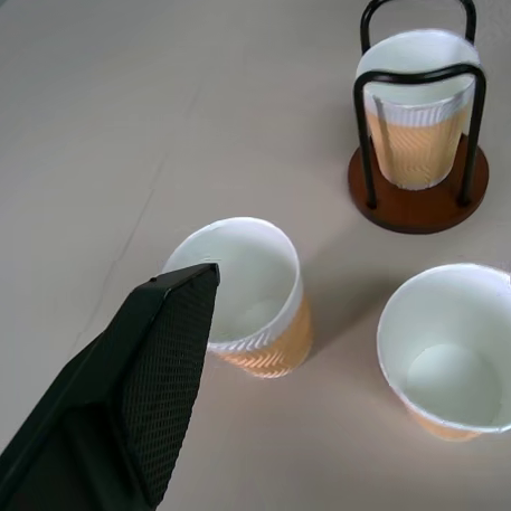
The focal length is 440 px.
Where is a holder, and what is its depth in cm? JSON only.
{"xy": [433, 209], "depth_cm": 31.6}
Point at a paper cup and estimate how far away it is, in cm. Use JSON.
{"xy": [262, 331], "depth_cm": 20.0}
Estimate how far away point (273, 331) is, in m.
0.209
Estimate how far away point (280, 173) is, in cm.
36.9
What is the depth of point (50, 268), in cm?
36.2
